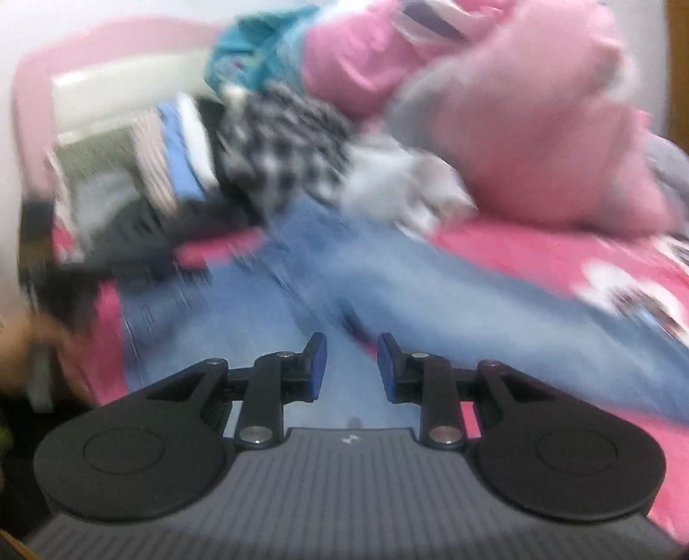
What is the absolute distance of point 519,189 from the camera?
465 mm

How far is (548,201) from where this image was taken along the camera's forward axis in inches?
17.82

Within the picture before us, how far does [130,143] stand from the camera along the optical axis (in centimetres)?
60.5

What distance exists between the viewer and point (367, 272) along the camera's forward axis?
1.223 ft

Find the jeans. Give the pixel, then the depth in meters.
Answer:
(387,276), 0.370 meters

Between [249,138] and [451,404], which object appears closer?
[451,404]

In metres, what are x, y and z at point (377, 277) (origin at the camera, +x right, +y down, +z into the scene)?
(0.032, 0.008, 0.365)

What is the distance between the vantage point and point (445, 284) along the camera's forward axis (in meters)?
0.364

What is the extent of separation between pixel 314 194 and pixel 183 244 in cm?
22.4

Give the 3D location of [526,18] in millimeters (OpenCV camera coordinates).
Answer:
(270, -382, 322)

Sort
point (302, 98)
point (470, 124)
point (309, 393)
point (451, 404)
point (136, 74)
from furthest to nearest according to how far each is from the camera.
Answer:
point (136, 74)
point (302, 98)
point (470, 124)
point (309, 393)
point (451, 404)

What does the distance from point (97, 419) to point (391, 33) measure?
0.631 metres

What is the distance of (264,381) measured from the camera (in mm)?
78

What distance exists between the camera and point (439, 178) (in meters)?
0.464

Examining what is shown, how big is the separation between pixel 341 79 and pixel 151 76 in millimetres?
737

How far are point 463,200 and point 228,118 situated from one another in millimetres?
406

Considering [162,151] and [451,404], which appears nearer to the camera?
[451,404]

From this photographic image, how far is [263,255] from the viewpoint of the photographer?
1.337ft
